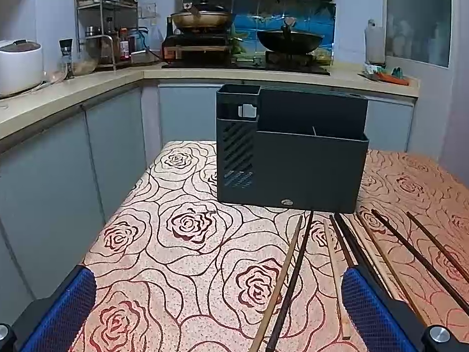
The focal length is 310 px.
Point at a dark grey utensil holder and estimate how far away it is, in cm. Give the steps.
Pixel: (292, 158)
Endpoints: (216, 142), (366, 156)
Size in the image = √((366 - 216)² + (156 - 142)²) = 151 px
Real size ≈ 20.7 cm
Distance from the camera = focal length · real size / size in the image = 310 · 20.7 / 151 = 42.5 cm
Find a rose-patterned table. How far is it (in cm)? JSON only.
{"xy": [167, 253], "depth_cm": 35.3}
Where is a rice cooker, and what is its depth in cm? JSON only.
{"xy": [11, 66], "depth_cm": 83.9}
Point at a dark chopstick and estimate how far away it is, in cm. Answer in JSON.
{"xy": [291, 290], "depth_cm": 28.9}
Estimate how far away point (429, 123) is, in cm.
96.6
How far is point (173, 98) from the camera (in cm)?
127.6
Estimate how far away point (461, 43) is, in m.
0.703
